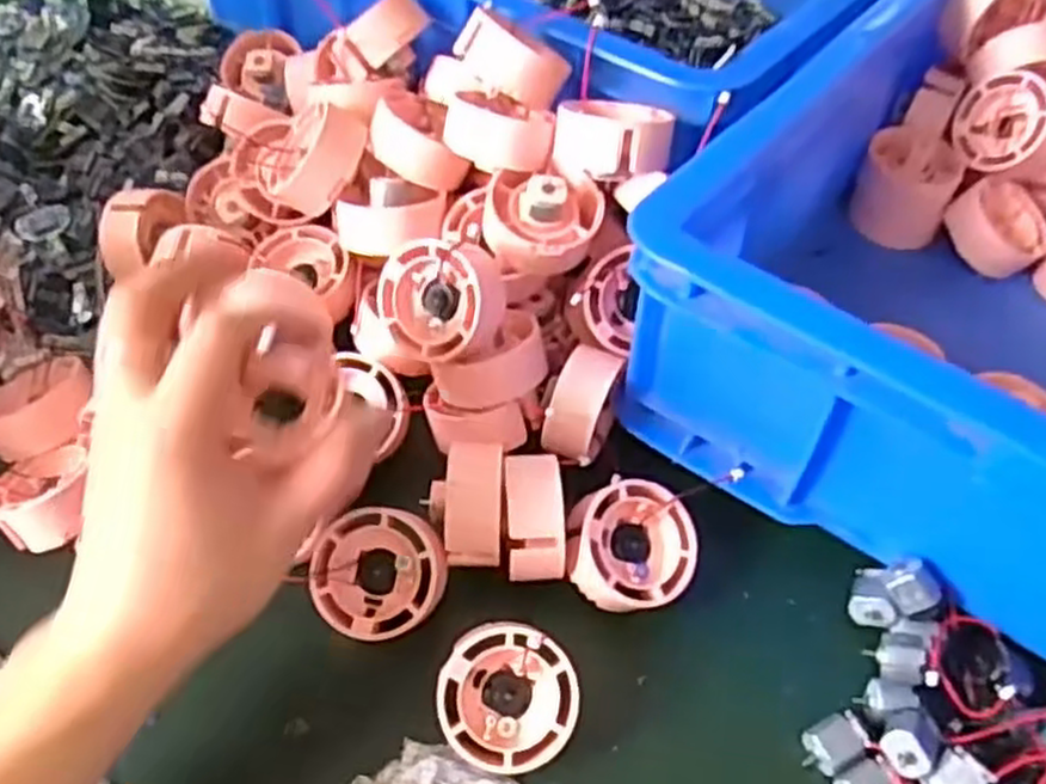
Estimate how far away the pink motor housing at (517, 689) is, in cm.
36.7
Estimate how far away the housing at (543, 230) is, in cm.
43.0
